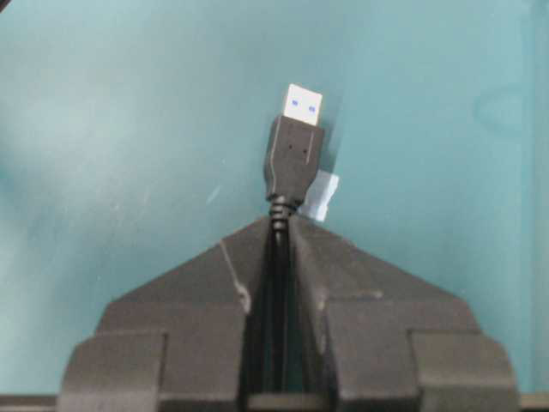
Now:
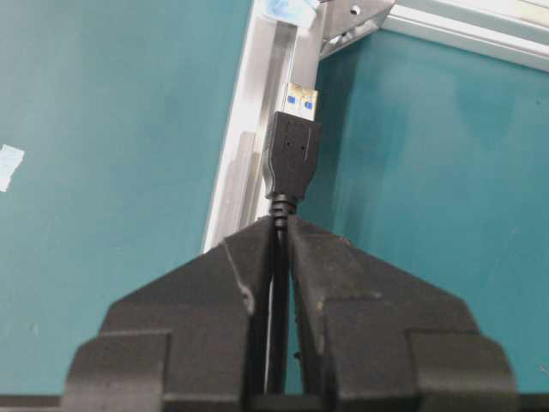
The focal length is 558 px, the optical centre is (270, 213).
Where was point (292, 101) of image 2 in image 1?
moved
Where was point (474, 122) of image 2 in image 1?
out of view
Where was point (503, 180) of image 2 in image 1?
out of view
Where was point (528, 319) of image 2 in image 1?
out of view
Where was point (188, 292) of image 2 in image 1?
on the gripper
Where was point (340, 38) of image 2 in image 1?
out of view
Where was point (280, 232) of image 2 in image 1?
moved
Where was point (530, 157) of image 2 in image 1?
out of view
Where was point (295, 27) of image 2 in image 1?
out of view
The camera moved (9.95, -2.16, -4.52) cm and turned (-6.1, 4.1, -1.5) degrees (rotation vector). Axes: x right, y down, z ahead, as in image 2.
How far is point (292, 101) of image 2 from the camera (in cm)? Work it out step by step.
Same point in image 1: it moved, so can't triangulate
Estimated depth: about 16.0 cm
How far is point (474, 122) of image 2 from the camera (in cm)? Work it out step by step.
Same point in image 1: out of view, so can't triangulate
Estimated depth: about 25.7 cm
